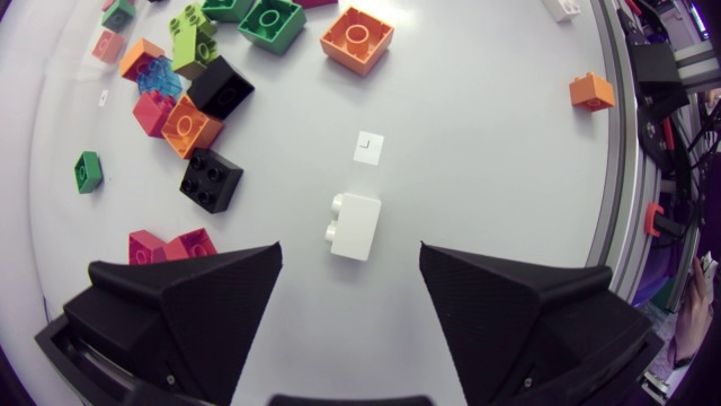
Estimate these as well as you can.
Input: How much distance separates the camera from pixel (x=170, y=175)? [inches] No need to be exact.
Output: 6 in.
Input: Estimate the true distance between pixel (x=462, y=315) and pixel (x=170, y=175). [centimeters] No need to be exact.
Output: 20 cm.
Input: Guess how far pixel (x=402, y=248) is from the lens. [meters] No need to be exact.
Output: 0.15 m.
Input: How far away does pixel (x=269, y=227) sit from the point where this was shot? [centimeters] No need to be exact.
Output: 16 cm.
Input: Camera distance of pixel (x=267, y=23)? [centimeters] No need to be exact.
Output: 14 cm.
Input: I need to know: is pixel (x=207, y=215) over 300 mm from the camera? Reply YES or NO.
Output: NO.
